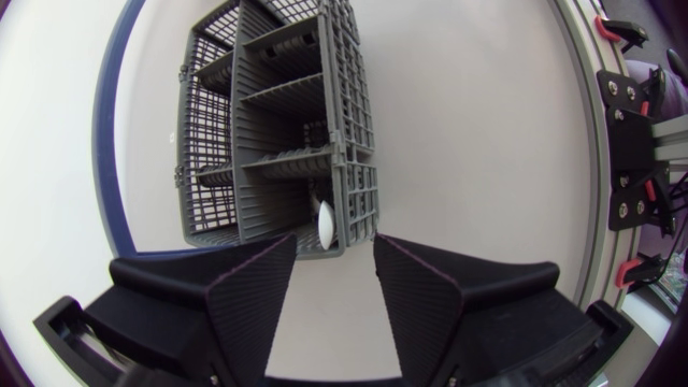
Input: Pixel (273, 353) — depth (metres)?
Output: Somewhere near 0.293 m.
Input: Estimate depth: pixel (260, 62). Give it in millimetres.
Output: Maybe 188 mm.
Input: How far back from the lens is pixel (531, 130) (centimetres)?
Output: About 18.1 cm from the camera.
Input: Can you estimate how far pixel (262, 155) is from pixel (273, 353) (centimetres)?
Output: My estimate is 30.9 cm.
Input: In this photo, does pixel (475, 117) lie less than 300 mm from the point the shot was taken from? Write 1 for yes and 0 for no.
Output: 1
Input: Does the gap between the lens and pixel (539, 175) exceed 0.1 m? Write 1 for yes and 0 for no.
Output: 1
